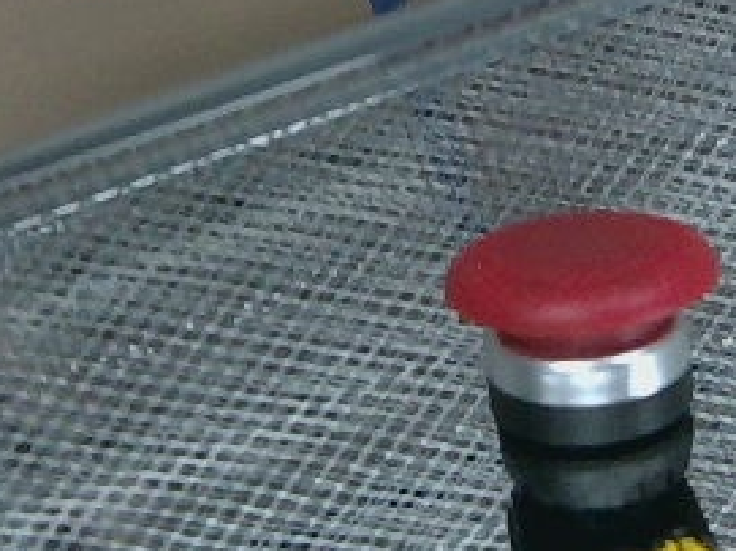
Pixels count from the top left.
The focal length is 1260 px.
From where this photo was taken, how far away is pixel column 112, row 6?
~33.5 centimetres.
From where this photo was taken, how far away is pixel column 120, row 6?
~33.5 centimetres.
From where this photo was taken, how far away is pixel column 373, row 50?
~18.5 centimetres.
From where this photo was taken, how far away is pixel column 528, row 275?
~20.0 centimetres.
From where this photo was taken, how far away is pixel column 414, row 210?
~32.6 centimetres.
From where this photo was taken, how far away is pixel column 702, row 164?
~31.9 centimetres.
